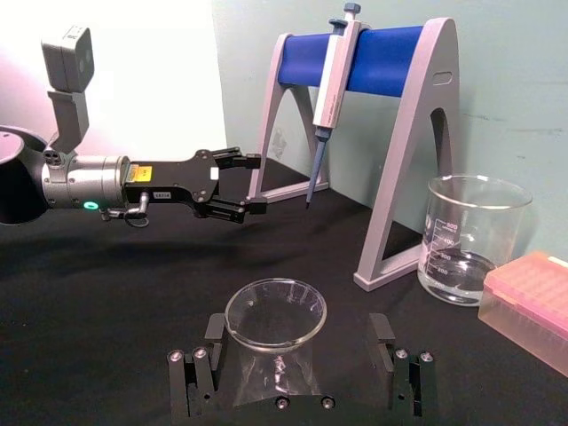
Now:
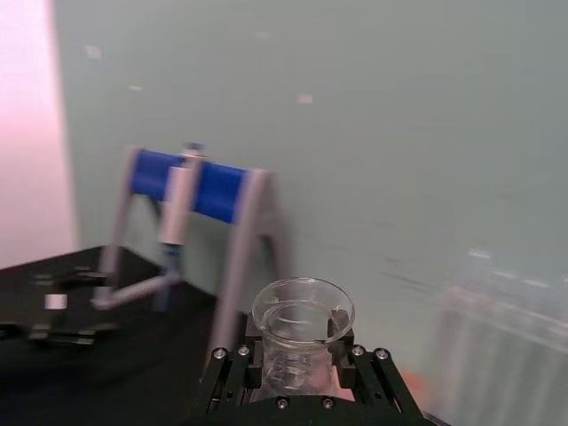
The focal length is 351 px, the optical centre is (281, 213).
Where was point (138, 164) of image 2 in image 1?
[286, 52]
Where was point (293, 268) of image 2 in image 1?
[465, 165]
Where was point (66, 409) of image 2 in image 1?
[222, 278]
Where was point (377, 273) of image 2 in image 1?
out of view
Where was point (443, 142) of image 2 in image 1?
out of view
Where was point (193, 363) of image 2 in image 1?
[340, 259]
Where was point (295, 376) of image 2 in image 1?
moved
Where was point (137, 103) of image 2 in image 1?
out of view
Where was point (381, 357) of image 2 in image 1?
on the gripper
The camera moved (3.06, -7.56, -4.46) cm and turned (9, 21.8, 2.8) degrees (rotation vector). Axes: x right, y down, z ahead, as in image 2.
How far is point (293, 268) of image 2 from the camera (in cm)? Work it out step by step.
Match in image 1: (465, 165)
Lens distortion: small
Without the rotation = (465, 165) rotated by (-9, -21.8, -2.8) degrees = (315, 218)
Shift in y = 218 - 268 = -50 px
Pixels from centre = 218 - 213 = 5 px
Depth = (focal length · move down - pixels from centre · move ahead) / shift = (351 · (-7.56) - 5 · (-4.46)) / (-50) = (-2653.56 - (-22.3)) / (-50) = -2631.26 / (-50) = 52.6 cm
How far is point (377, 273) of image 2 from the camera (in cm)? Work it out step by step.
Match in image 1: out of view, so can't triangulate
Depth by eye ≈ 43.6 cm
